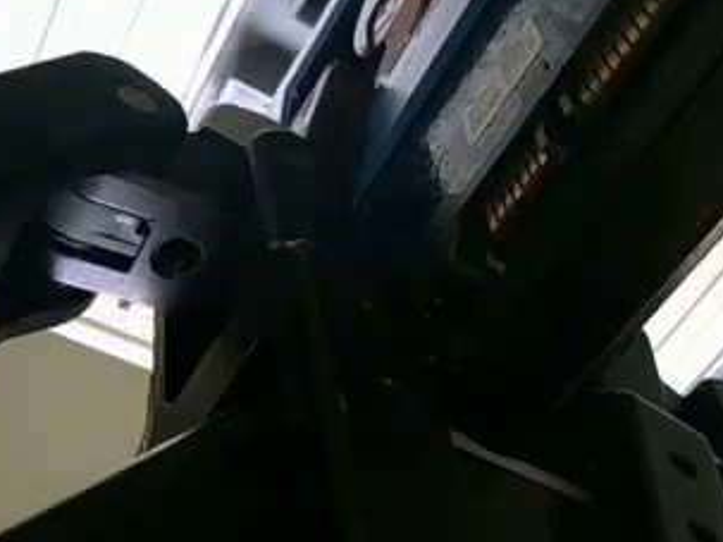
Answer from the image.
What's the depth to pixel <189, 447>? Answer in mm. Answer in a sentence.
Along the camera's viewing axis, pixel <189, 447> is 76 millimetres out.
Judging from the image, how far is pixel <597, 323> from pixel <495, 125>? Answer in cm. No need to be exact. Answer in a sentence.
Measured in 3D, the distance from pixel <597, 323> to pixel <495, 125> is 2 centimetres.
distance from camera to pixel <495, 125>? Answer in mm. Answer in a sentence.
From where the picture was taken, pixel <495, 125> is about 98 millimetres away.
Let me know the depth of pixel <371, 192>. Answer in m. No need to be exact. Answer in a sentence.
In camera coordinates, pixel <371, 192> has a depth of 0.12 metres.
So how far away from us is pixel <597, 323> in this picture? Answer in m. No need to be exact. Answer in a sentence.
The camera sees pixel <597, 323> at a depth of 0.09 metres.
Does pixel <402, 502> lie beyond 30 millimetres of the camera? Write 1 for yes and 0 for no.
1
